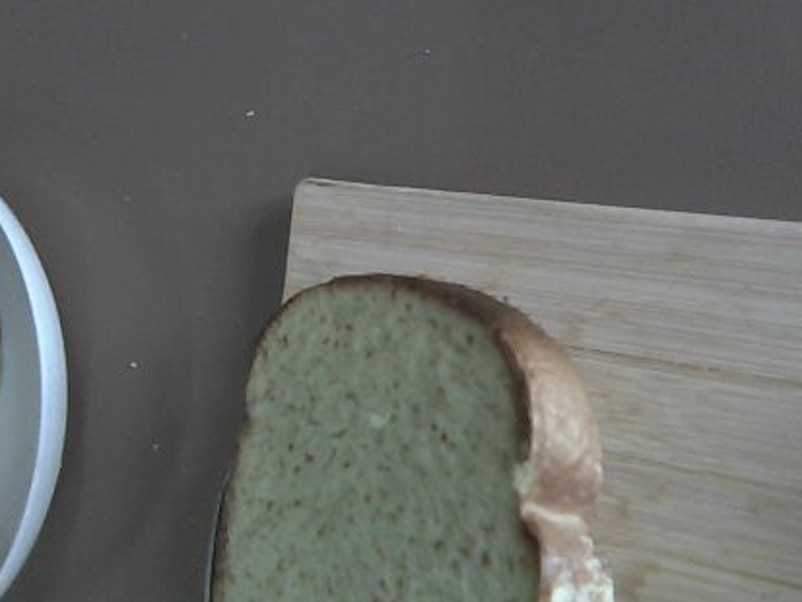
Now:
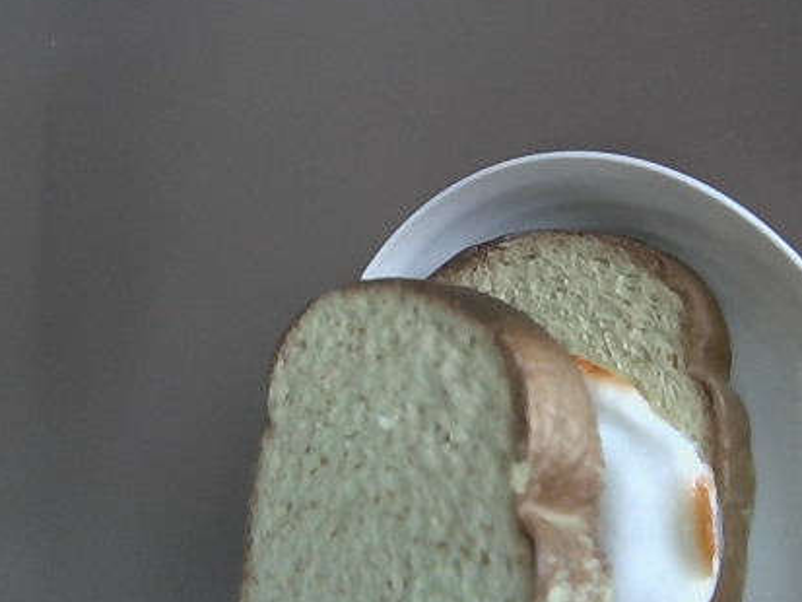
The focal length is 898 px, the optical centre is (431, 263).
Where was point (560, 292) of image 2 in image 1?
out of view
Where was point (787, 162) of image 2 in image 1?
[38, 144]
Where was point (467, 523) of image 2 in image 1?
moved
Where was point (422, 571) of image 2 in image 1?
moved
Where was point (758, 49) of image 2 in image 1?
[27, 60]
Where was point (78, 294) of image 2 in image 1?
out of view
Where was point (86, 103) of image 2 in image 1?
out of view
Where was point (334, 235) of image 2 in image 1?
out of view
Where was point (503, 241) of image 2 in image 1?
out of view
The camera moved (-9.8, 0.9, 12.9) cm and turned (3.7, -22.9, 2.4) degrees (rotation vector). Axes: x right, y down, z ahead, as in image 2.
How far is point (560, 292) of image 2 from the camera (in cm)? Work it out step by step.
Match in image 1: out of view, so can't triangulate
Depth: about 25.7 cm
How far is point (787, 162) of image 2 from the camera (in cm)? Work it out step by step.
Match in image 1: (38, 144)
Lens distortion: small
Without the rotation = (38, 144) rotated by (-3.7, 22.9, -2.4) degrees = (418, 219)
Parallax in x = 418 - 787 = -369 px
Pixels from centre = 418 - 431 = -13 px
Depth = (focal length * move right - pixels from centre * move ahead) / parallax = (898 * (-9.8) - (-13) * 12.9) / (-369) = (-8800.4 - (-167.7)) / (-369) = -8632.7 / (-369) = 23.4 cm
